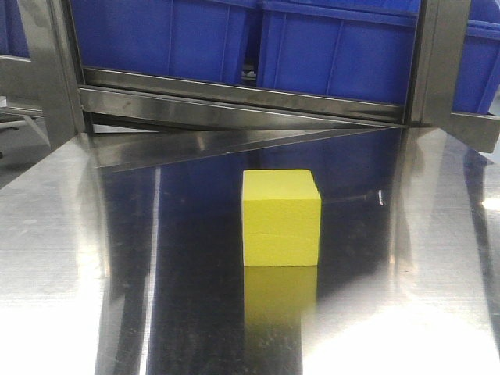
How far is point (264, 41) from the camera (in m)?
0.716
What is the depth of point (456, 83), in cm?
72.2
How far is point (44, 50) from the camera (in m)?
0.617
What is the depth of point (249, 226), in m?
0.295
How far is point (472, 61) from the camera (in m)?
0.709
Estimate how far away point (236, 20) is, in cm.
70.2
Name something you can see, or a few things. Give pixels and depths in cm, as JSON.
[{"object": "stainless steel shelf rack", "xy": [58, 115], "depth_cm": 65.6}]
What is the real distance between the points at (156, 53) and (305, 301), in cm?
57.6
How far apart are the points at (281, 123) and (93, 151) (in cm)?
34.1
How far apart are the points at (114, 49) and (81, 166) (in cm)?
22.7
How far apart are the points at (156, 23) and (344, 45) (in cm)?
34.6
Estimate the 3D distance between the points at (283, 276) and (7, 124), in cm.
260.1
